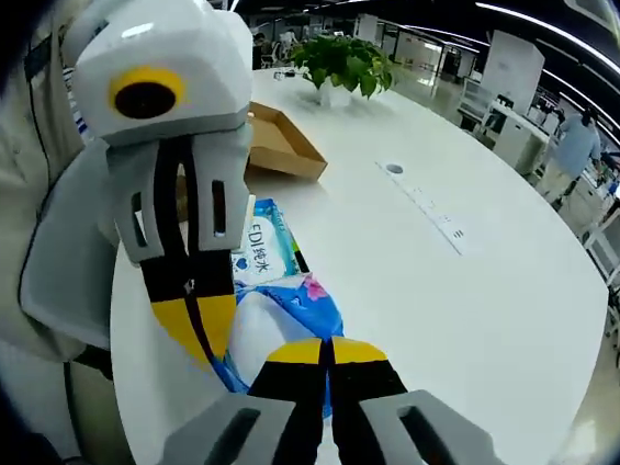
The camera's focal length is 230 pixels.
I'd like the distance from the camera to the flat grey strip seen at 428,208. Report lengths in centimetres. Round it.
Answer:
About 40 centimetres
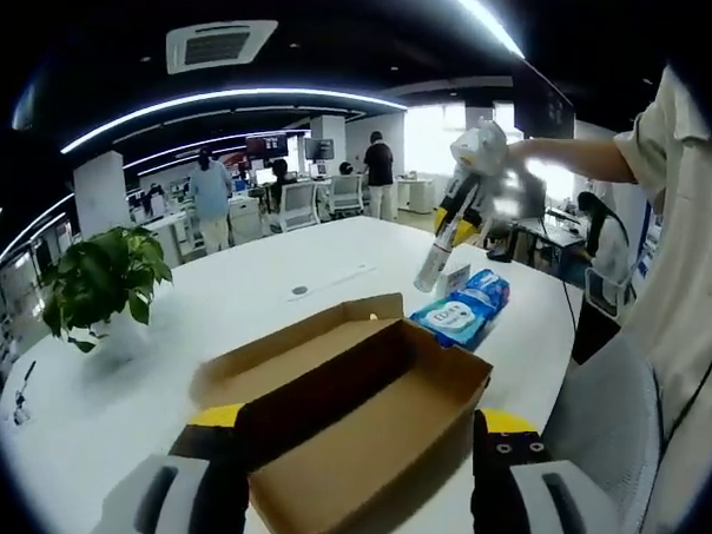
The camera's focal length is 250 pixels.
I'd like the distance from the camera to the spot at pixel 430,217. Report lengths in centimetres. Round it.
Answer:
About 447 centimetres
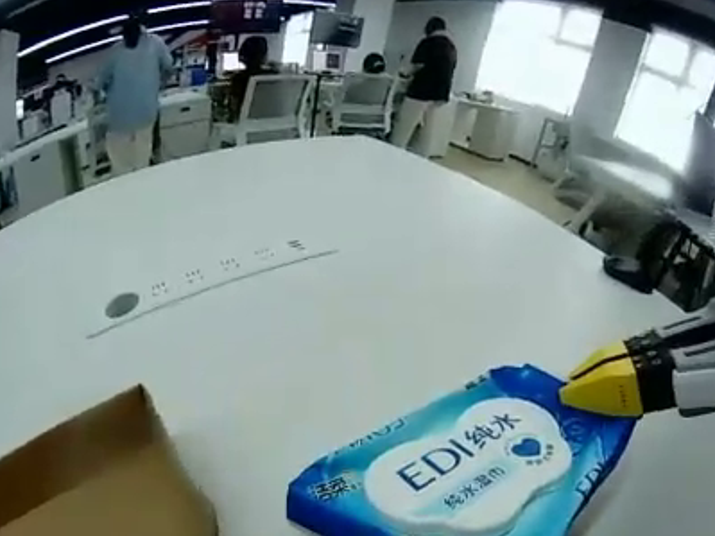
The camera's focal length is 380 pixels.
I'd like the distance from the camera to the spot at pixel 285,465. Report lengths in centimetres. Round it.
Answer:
About 21 centimetres
